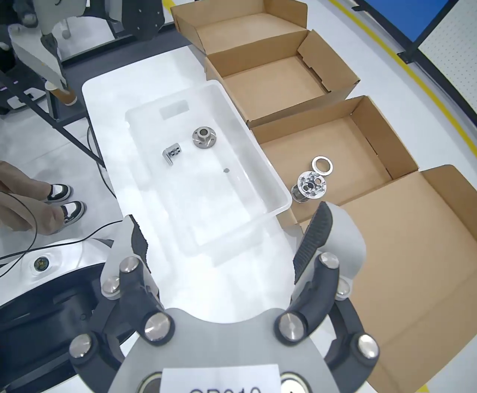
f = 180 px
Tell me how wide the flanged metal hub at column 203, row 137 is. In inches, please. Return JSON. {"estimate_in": 2.2}
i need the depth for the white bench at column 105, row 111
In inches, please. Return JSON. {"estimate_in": 17.5}
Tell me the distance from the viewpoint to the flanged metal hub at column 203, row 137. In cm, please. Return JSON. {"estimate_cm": 40.2}
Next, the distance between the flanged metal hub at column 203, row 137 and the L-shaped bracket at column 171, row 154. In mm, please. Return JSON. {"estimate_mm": 82}
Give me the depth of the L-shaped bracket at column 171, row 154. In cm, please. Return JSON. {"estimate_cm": 39.9}
